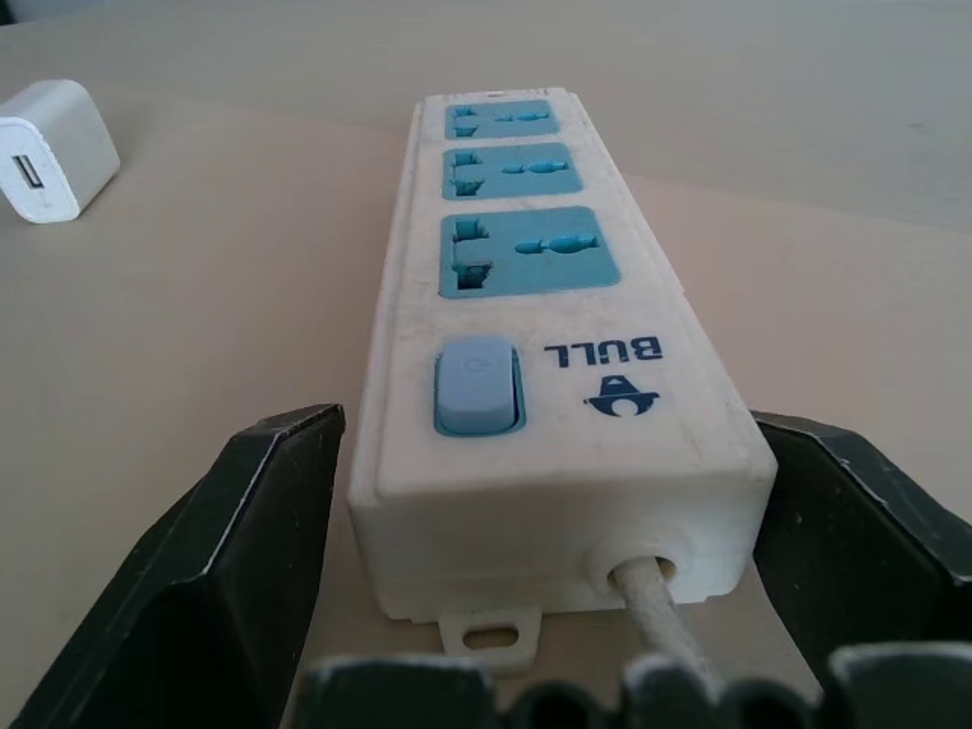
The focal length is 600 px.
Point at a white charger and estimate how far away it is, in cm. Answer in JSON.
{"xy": [53, 149], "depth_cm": 20.0}
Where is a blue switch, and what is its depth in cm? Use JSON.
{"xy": [473, 388], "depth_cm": 8.1}
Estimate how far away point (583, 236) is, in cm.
11.4
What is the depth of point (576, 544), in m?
0.08
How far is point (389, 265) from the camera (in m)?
0.12
